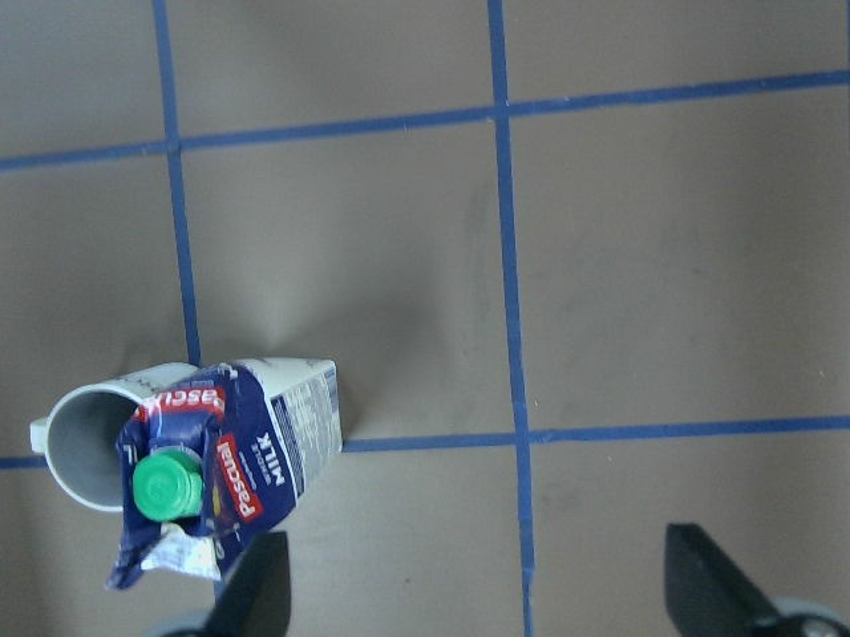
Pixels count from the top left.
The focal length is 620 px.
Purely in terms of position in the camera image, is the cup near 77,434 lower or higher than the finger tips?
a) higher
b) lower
a

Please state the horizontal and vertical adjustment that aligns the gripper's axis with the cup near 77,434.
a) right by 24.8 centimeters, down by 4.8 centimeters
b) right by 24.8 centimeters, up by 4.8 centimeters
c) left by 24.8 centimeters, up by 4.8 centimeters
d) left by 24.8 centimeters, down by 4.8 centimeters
d

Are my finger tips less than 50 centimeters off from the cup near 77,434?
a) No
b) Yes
b

